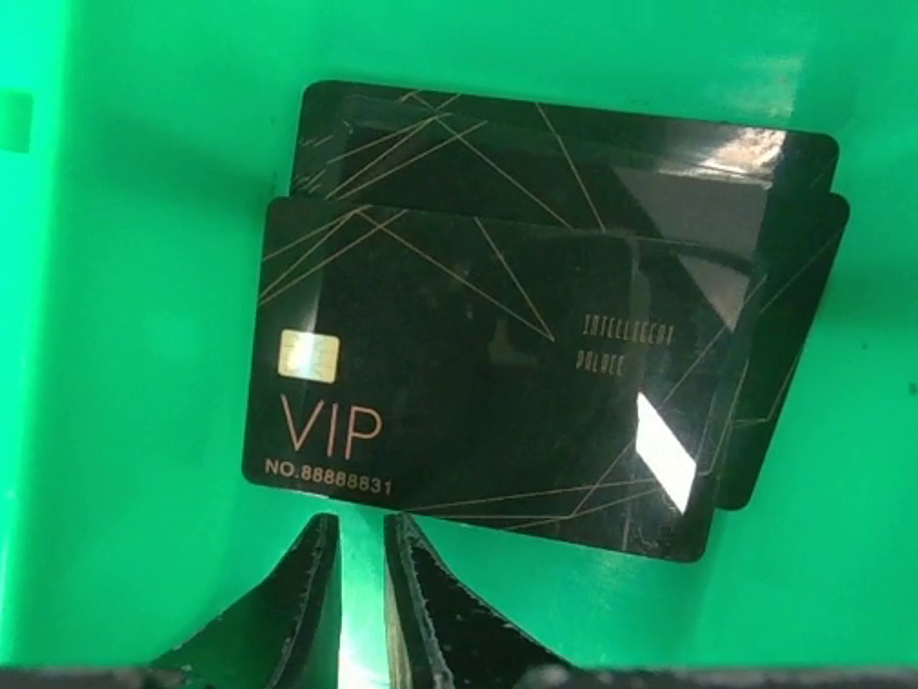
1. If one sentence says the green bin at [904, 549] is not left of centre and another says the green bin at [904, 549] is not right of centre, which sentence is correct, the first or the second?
the first
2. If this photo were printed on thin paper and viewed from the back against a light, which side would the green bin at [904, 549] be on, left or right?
left
